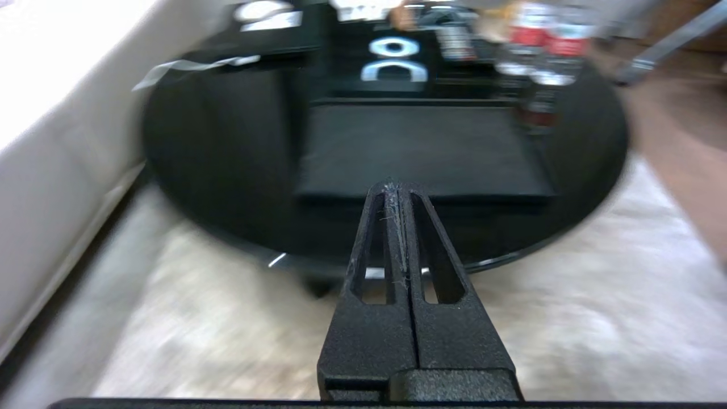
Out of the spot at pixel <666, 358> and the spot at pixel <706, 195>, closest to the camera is the spot at pixel <666, 358>.
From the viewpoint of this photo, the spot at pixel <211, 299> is 0.849 m away.
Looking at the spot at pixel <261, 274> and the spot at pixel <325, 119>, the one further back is the spot at pixel <261, 274>.
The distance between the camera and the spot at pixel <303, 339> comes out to 0.799 m.
